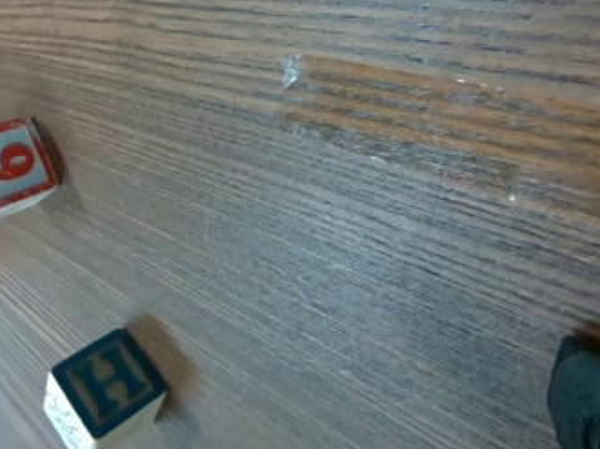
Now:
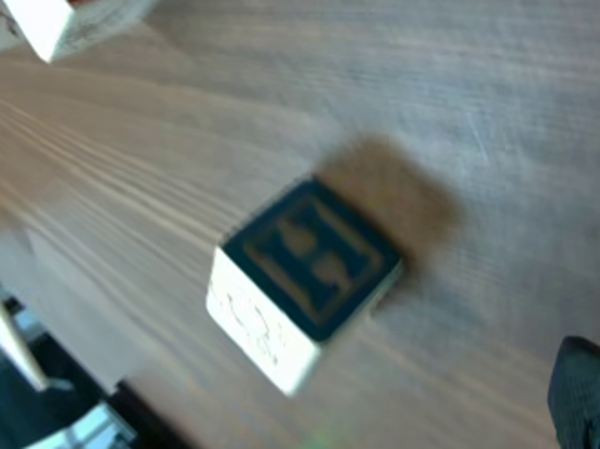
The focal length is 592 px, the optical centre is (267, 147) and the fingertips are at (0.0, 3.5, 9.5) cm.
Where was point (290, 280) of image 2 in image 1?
[89, 396]
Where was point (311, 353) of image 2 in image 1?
[91, 445]
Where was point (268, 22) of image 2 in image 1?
[102, 234]
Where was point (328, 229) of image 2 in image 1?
[123, 365]
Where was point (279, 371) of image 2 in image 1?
out of view
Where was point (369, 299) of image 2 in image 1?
[140, 414]
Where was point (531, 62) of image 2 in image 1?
[211, 301]
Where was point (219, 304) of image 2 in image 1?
[49, 405]
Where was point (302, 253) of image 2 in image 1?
[102, 378]
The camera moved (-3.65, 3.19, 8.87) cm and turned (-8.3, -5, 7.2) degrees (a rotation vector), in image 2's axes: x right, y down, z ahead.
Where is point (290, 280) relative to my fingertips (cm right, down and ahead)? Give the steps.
Same point in image 1: (89, 396)
Lens distortion: small
Without the rotation = (89, 396) rotated by (8.3, 5, -7.2) degrees = (176, 312)
Parallax in x = 176 - 290 = -114 px
Pixels from centre = 176 - 267 = -91 px
Depth = (focal length · move right - pixels from centre · move ahead) / parallax = (592 · (-3.65) - (-91) · 8.87) / (-114) = (-2160.8 - (-807.17)) / (-114) = -1353.63 / (-114) = 11.9 cm
Right of the camera = (x - centre x) · depth / focal length = (290 - 267) · 11.9 / 592 = 0.5 cm
Down from the camera = (y - centre y) · depth / focal length = (280 - 147) · 11.9 / 592 = 2.7 cm
Offset = (right, down, depth) - fingertips = (0.5, 2.7, 11.9) - (0.0, 3.5, 9.5) = (0.5, -0.8, 2.4) cm
Between the fingers? no
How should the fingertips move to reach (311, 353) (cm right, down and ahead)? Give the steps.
Same point in image 1: (91, 445)
Lens distortion: small
Without the rotation = (91, 445) rotated by (8.3, 5, -7.2) degrees = (185, 355)
Parallax in x = 185 - 311 = -126 px
Pixels from centre = 185 - 267 = -82 px
Depth = (focal length · move right - pixels from centre · move ahead) / parallax = (592 · (-3.65) - (-82) · 8.87) / (-126) = (-2160.8 - (-727.34)) / (-126) = -1433.46 / (-126) = 11.4 cm
Right of the camera = (x - centre x) · depth / focal length = (311 - 267) · 11.4 / 592 = 0.8 cm
Down from the camera = (y - centre y) · depth / focal length = (353 - 147) · 11.4 / 592 = 4.0 cm
Offset = (right, down, depth) - fingertips = (0.8, 4.0, 11.4) - (0.0, 3.5, 9.5) = (0.8, 0.5, 1.9) cm
Between the fingers? maybe
